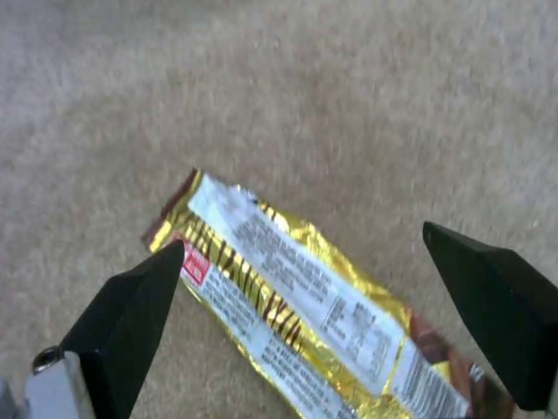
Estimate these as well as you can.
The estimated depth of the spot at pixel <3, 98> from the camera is 224 millimeters.
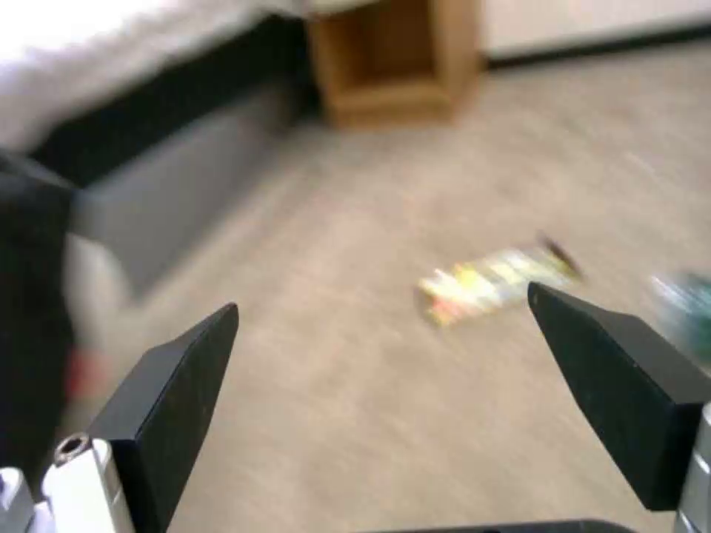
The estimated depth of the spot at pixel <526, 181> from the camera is 680 millimeters.
